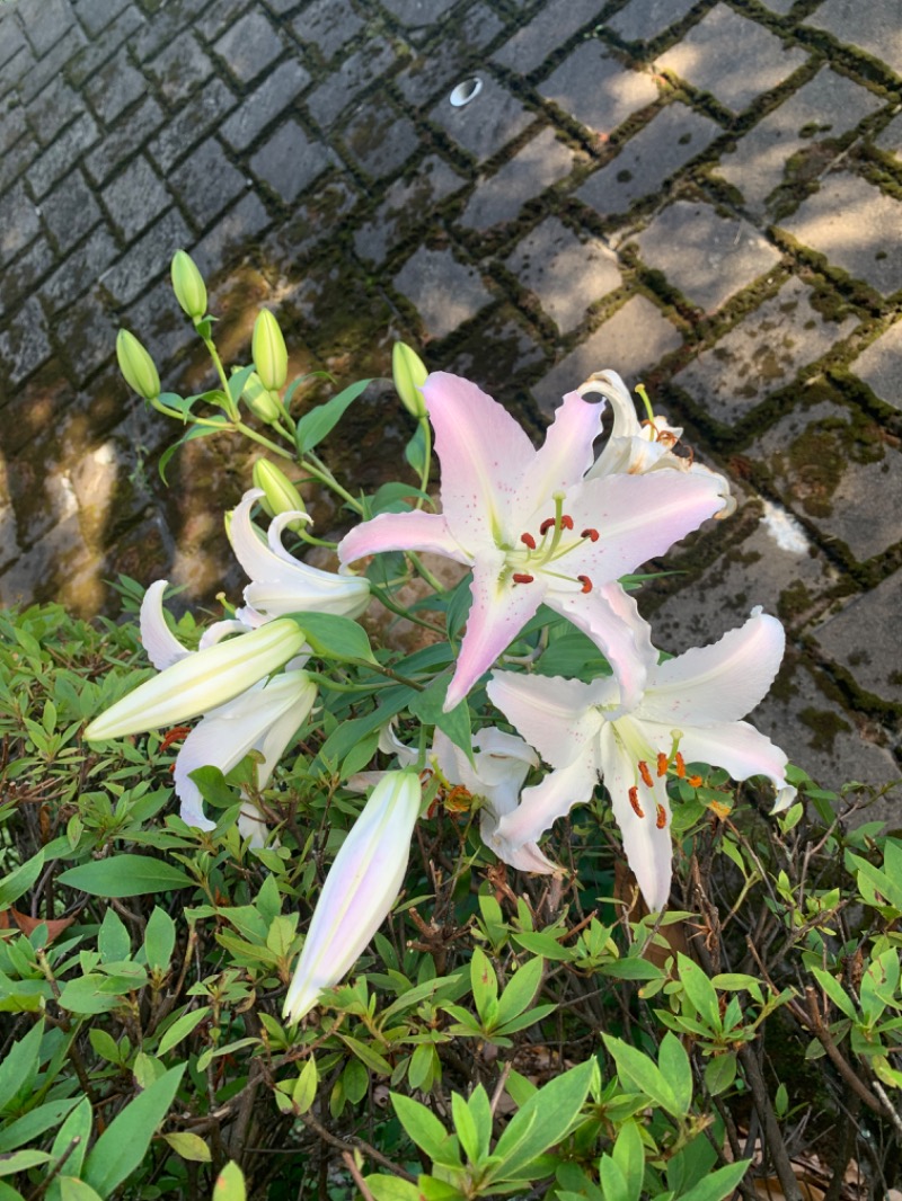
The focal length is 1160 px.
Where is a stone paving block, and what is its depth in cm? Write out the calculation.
Location: (760, 355)
Edge pixels: (696, 400), (849, 316)
Size in the image = √((849 − 696)² + (400 − 316)²) = 175 px
True size ≈ 17.1 cm
Depth = focal length × true size ÷ size in the image = 1160 × 17.1 ÷ 175 = 113.3 cm
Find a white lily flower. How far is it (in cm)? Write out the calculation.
Location: (537, 526)
Edge pixels: (443, 483), (634, 569)
Size in the image = √((634 − 443)² + (569 − 483)²) = 209 px
True size ≈ 9.8 cm
Depth = focal length × true size ÷ size in the image = 1160 × 9.8 ÷ 209 = 54.4 cm
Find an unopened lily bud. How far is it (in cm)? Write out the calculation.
Location: (357, 891)
Edge pixels: (294, 1021), (413, 771)
Size in the image = √((413 − 294)² + (1021 − 771)²) = 277 px
True size ≈ 11.4 cm
Depth = focal length × true size ÷ size in the image = 1160 × 11.4 ÷ 277 = 47.7 cm
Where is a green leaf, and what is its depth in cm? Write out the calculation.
Location: (125, 877)
Edge pixels: (59, 877), (189, 877)
Size in the image = 189 − 59 = 130 px
True size ≈ 5.9 cm
Depth = focal length × true size ÷ size in the image = 1160 × 5.9 ÷ 130 = 52.6 cm
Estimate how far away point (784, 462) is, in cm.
108.5
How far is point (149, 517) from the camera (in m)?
1.525
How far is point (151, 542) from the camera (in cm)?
149.8
